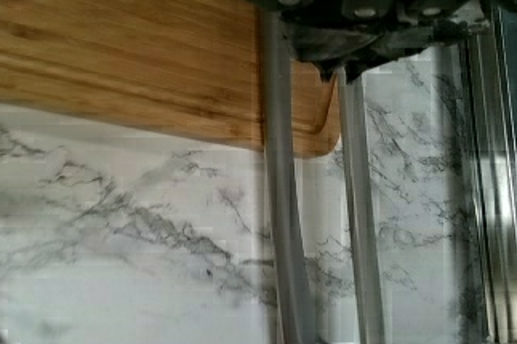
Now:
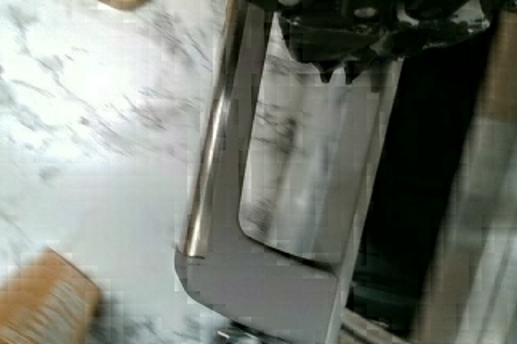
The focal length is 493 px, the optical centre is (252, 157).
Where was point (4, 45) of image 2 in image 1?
[229, 230]
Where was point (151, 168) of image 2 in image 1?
hidden
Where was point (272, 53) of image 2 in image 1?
[432, 155]
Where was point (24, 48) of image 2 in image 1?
[247, 226]
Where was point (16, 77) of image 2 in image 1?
[248, 258]
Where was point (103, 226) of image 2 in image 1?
out of view
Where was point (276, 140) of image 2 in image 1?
[455, 231]
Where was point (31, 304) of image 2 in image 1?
out of view
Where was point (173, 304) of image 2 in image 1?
out of view
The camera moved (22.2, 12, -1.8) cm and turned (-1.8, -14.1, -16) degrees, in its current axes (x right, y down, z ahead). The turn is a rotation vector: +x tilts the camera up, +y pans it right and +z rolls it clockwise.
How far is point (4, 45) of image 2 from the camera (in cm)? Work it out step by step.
In image 1: (229, 230)
Lens distortion: small
Corrected for the turn = (229, 230) rotated by (1.8, 14.1, 16) degrees = (332, 223)
Disparity in x = 332 - 4 = 328 px
Pixels from centre = 332 - 252 = 80 px
Depth = (focal length · move right - pixels from centre · move ahead) / disparity = (493 · 22.2 - 80 · (-1.8)) / 328 = (10944.6 - (-144)) / 328 = 11088.6 / 328 = 33.8 cm
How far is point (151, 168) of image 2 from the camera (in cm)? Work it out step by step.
In image 1: hidden, so can't triangulate
Depth ≈ 36.2 cm
